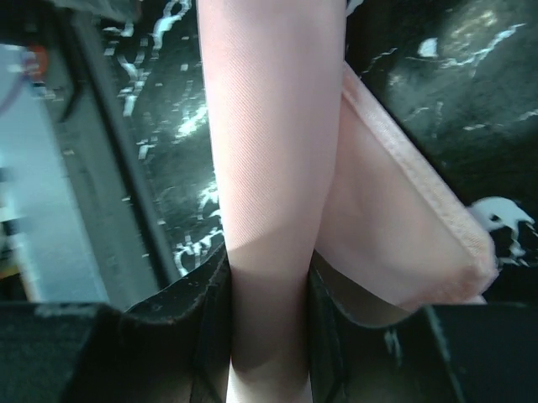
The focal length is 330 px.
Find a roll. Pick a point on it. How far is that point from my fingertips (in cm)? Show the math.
Where the fingertips would meet: pixel (268, 248), depth ≈ 14.9 cm
Roll: pixel (269, 151), depth ≈ 10.0 cm
Ahead = object depth - fingertip depth = 10.0 - 14.9 = -4.9 cm
Right of the fingertips ≈ 0.1 cm
Down from the fingertips ≈ -3.6 cm
Total distance = √(ahead² + right² + down²) = √((-4.9)² + 0.1² + (-3.6)²) = 6.1 cm
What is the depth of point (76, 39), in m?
0.28
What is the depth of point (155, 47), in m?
0.20
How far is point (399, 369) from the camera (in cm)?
4.2
